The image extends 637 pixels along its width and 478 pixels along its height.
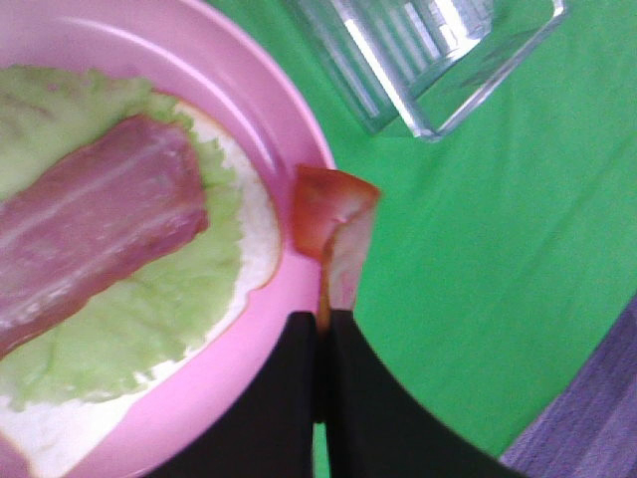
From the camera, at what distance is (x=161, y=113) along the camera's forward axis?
184 mm

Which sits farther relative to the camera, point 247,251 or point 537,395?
point 537,395

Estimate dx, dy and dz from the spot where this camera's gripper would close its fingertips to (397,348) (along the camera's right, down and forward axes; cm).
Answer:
(4.5, 4.1, 15.3)

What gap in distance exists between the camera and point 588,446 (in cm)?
144.7

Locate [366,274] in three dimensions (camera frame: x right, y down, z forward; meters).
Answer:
(0.027, 0.031, 0.263)

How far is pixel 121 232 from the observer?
175mm

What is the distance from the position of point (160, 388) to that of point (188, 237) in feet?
0.225

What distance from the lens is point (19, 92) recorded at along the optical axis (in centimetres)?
16.5

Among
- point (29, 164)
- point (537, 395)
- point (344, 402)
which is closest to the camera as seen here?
point (344, 402)

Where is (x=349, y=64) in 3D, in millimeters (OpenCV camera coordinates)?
(17, -79, 254)

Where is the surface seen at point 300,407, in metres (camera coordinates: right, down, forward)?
(-0.003, 0.030, 0.077)

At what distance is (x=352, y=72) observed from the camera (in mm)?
255

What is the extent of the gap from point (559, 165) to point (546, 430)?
4.149 ft

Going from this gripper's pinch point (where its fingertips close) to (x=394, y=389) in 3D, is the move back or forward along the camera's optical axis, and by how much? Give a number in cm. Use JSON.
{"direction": "back", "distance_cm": 3.9}

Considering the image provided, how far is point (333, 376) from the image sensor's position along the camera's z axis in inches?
3.60

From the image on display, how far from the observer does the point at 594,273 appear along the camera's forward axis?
0.363m

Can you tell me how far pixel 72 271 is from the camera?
0.166 meters

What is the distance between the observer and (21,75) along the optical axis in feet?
0.545

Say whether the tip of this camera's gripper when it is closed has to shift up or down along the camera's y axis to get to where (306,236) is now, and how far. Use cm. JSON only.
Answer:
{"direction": "up", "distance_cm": 2.3}

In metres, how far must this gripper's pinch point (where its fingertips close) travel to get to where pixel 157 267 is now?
0.087

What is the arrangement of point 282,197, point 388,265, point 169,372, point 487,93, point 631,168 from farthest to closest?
point 631,168, point 388,265, point 487,93, point 282,197, point 169,372

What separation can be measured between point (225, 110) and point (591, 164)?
28.3cm

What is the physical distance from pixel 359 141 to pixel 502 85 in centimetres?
11.8

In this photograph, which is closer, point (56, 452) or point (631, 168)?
point (56, 452)

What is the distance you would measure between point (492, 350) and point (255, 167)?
19.9 cm

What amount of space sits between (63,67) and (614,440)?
182.2 cm
